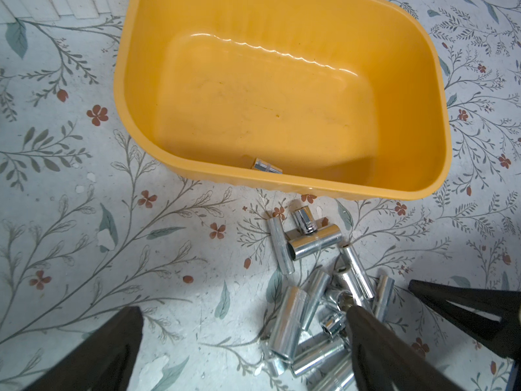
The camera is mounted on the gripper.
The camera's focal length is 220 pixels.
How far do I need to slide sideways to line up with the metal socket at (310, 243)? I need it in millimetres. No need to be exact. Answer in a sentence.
It's 51 millimeters right.
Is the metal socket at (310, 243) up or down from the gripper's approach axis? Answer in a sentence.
The gripper should go down.
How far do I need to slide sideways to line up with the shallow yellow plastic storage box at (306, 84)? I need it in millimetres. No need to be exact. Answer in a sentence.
It's 58 millimeters right.
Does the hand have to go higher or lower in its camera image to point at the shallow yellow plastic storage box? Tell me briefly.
Should be up.
